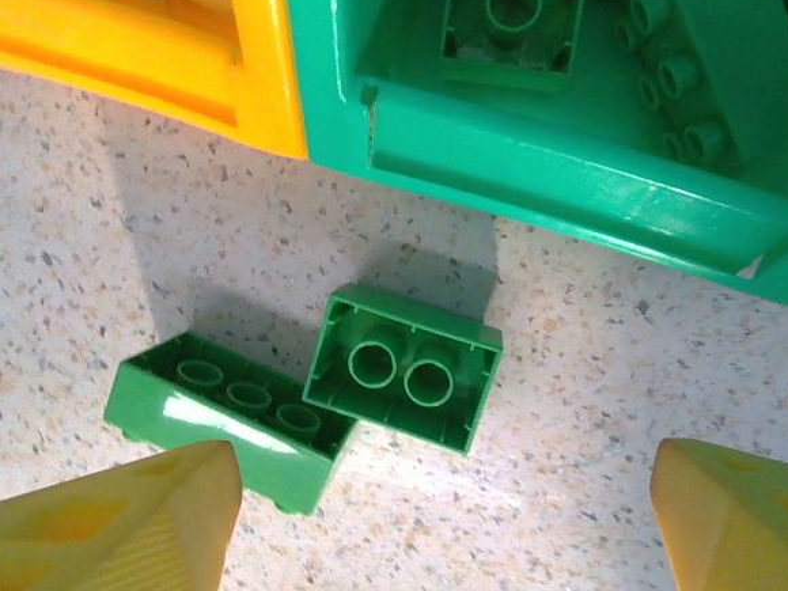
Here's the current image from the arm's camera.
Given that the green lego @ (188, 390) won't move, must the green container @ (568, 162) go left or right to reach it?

left

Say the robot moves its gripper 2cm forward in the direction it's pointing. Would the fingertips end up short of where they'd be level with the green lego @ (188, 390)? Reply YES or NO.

YES

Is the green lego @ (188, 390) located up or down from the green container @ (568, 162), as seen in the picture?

down

